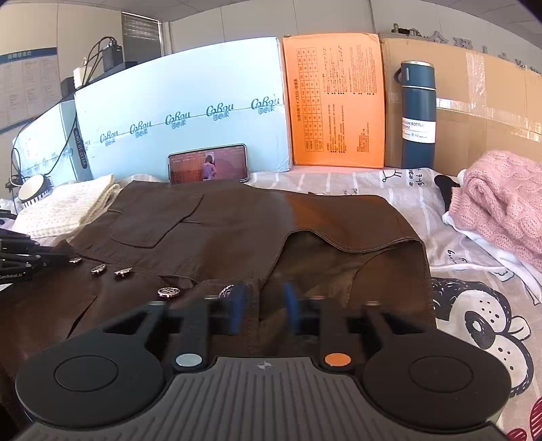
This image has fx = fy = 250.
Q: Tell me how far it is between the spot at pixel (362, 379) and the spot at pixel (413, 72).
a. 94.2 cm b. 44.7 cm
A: b.
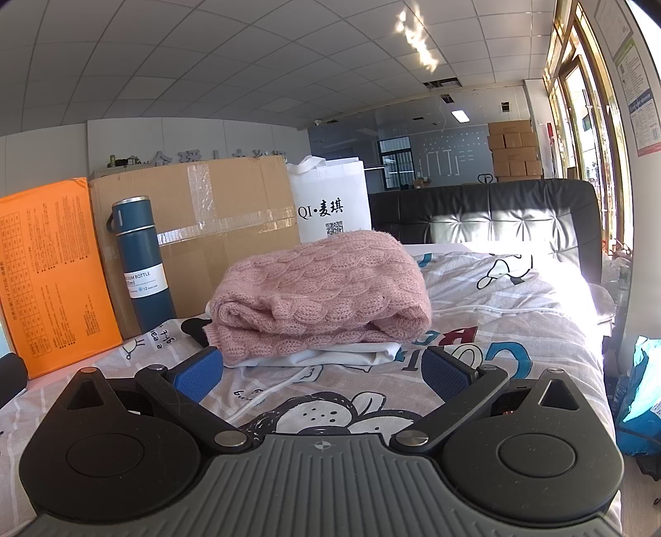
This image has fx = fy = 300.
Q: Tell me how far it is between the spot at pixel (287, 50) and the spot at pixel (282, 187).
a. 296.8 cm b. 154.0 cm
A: a.
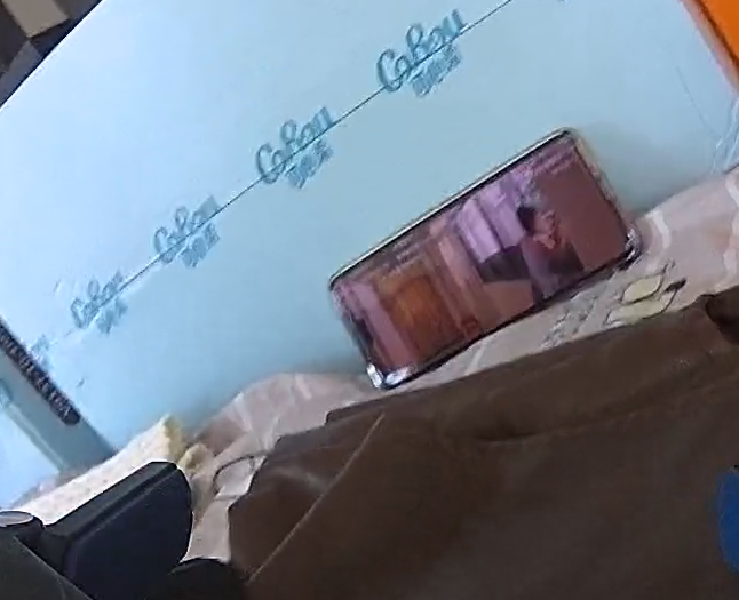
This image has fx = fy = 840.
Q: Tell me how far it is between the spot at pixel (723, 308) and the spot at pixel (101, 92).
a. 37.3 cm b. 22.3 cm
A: a.
